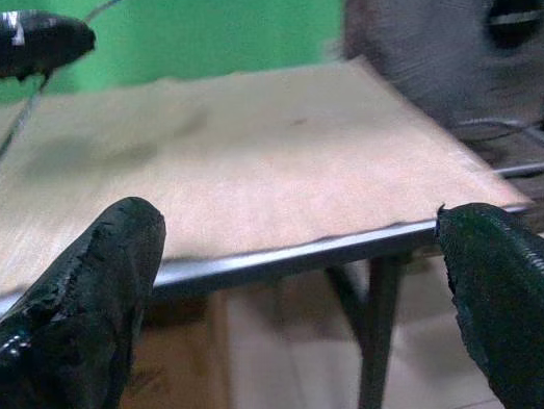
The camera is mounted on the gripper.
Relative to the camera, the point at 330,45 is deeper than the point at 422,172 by 0.209 m.
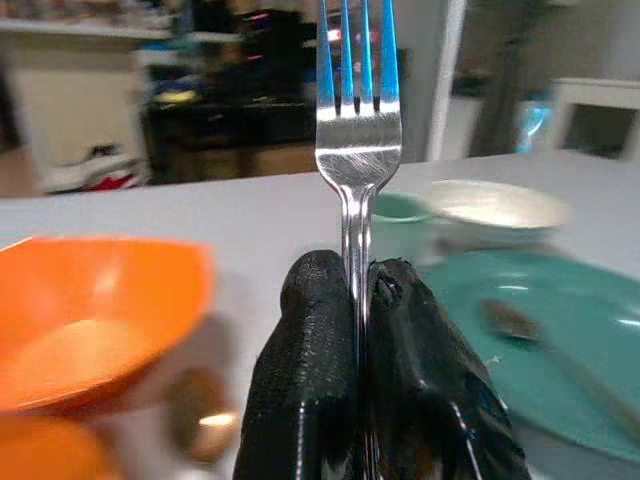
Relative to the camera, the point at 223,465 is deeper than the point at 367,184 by 0.111 m.
